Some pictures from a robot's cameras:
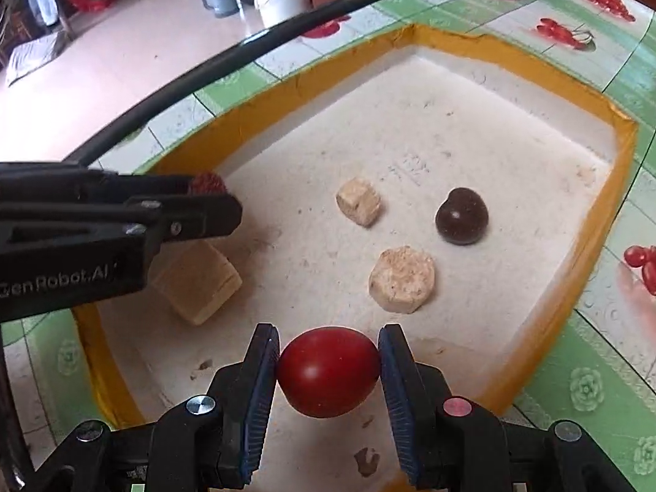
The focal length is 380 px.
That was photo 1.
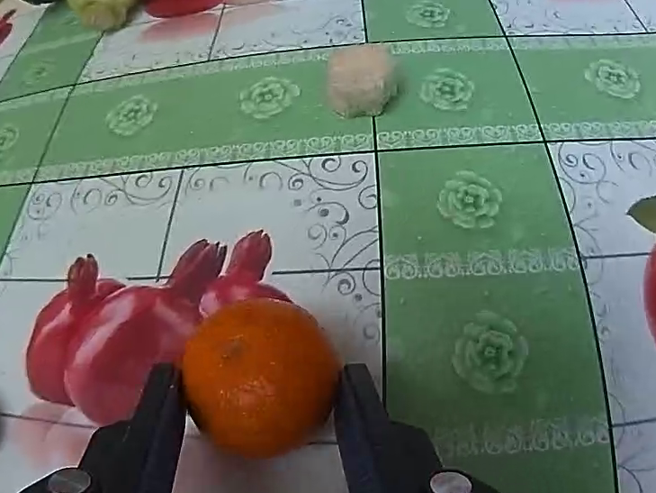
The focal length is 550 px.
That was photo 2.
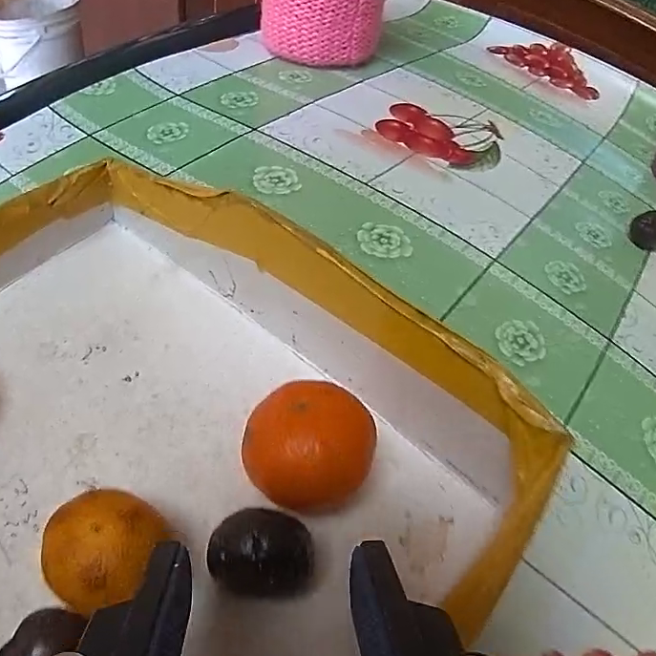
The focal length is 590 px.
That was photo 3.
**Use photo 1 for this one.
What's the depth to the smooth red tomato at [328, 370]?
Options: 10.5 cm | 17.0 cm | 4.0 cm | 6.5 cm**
10.5 cm

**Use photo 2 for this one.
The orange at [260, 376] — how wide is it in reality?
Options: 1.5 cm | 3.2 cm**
3.2 cm

